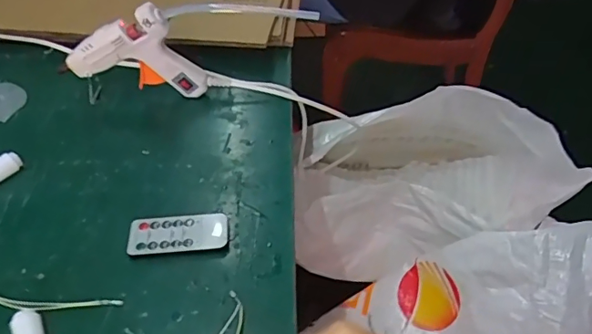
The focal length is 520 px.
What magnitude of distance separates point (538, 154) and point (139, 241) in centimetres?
52.6

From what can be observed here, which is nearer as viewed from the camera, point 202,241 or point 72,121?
point 202,241

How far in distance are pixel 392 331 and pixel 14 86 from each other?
0.563 metres

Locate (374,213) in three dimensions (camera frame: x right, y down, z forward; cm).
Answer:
(11.2, 6.6, 73.6)

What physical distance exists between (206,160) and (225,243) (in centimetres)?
11.4

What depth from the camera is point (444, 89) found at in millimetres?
674

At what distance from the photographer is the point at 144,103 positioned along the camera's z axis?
600 mm

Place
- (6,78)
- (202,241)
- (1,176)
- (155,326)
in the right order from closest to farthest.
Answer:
1. (155,326)
2. (202,241)
3. (1,176)
4. (6,78)

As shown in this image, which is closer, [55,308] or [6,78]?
[55,308]

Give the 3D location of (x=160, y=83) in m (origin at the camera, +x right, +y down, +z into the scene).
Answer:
(-0.152, -0.093, 0.588)

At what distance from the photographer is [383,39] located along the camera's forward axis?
1.437 metres

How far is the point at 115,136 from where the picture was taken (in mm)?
560

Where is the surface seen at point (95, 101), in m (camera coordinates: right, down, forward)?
(-0.230, -0.074, 0.598)

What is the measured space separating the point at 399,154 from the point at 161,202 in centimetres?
62.4

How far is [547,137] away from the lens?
0.662 meters

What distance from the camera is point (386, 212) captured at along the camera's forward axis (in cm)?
74.2

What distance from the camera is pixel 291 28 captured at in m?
0.652

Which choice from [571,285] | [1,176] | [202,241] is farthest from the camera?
[571,285]

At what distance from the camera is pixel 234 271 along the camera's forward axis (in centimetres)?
42.3

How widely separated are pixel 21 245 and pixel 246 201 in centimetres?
20.1

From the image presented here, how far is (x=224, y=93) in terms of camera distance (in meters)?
0.601

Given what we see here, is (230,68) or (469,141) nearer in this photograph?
(230,68)

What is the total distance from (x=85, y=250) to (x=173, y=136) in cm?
15.8
